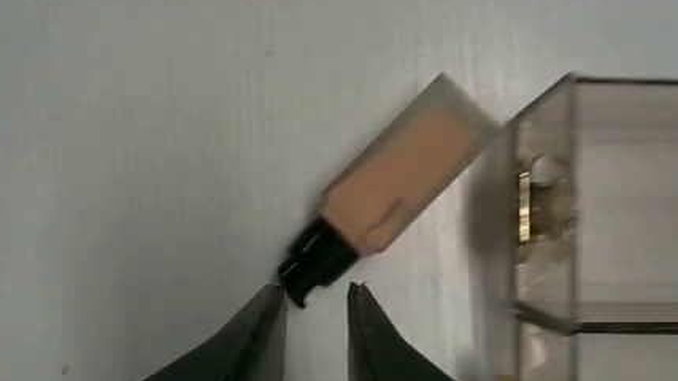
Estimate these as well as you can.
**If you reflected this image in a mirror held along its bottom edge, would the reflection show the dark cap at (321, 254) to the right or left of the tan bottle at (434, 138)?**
left

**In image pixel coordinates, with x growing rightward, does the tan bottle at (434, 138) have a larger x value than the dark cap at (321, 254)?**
yes

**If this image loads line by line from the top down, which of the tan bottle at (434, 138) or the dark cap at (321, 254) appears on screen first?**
the tan bottle

